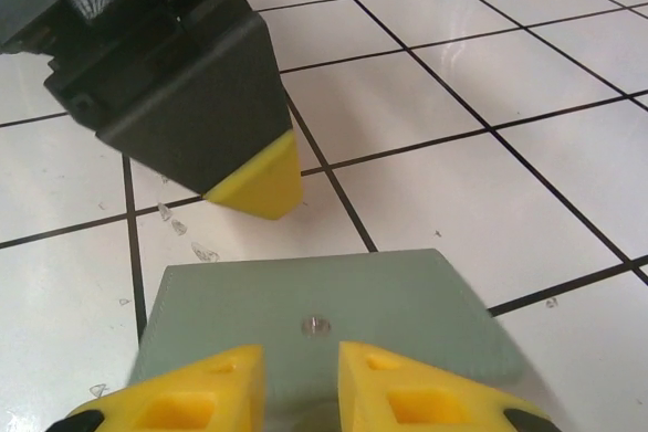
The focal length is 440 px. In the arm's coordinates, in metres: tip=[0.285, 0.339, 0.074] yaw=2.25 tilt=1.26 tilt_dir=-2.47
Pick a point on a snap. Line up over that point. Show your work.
Snap: at (317, 326)
Where the gripper would land: (302, 413)
Gap right in the image ≈ 0.006 m
Gap up in the image ≈ 0.028 m
Image right, in the arm's axes = (cos(yaw), sin(yaw)) = (cos(2.25), sin(2.25)) = (-0.628, 0.778)
Image up, in the arm's axes = (-sin(yaw), cos(yaw)) = (-0.778, -0.628)
Move = gap right × image right + gap up × image up = 0.006 × (-0.628, 0.778) + 0.028 × (-0.778, -0.628) = (-0.026, -0.013) m
Goal = tip + move = (0.285, 0.339) + (-0.026, -0.013) = (0.259, 0.326) m
Distance to move = √((-0.026)² + (-0.013)²) = 0.029 m
Lined up to begin with (within 0.02 m)? 0.029 ≥ 0.02, so no
